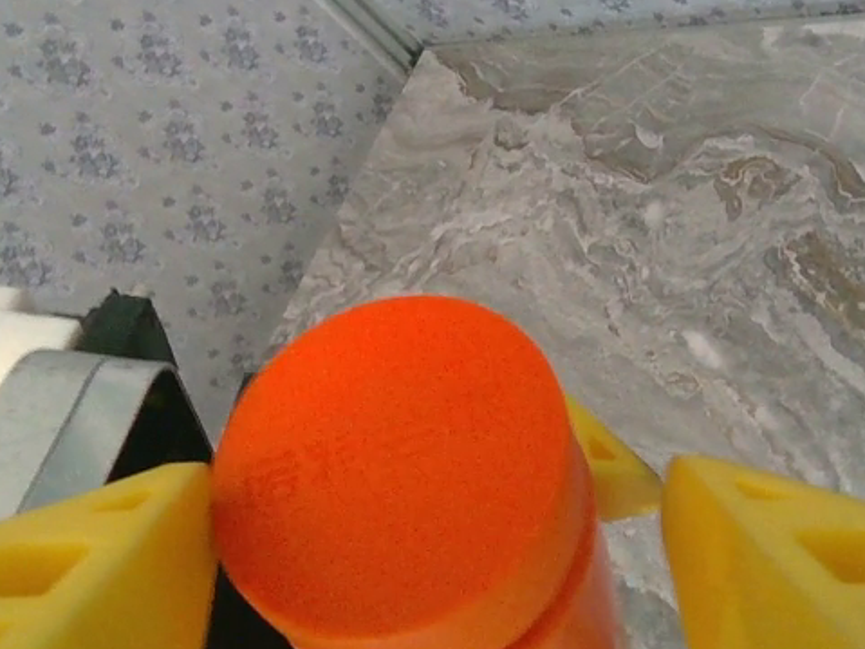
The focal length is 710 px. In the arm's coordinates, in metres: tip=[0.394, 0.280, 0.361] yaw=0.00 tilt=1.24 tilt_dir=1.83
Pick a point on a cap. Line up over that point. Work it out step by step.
Cap: at (398, 481)
Going straight down, the gripper lands at: (442, 495)
Offset right in the picture: about 0.001 m
Offset up in the picture: about -0.001 m
Picture right, in the arm's axes = (cos(yaw), sin(yaw)) = (cos(0.00), sin(0.00)) = (1.000, 0.000)
Picture up, in the arm's axes = (-sin(yaw), cos(yaw)) = (0.000, 1.000)
Move = offset right * picture right + offset up * picture up = 0.001 * (1.000, 0.000) + (-0.001) * (0.000, 1.000) = (0.001, -0.001) m
Target = tip + move = (0.394, 0.280) + (0.001, -0.001) = (0.395, 0.279) m
Length of the move = sqrt(0.001^2 + (-0.001)^2) = 0.001 m
Lined up before moving (within 0.02 m)? 0.001 < 0.02, so yes
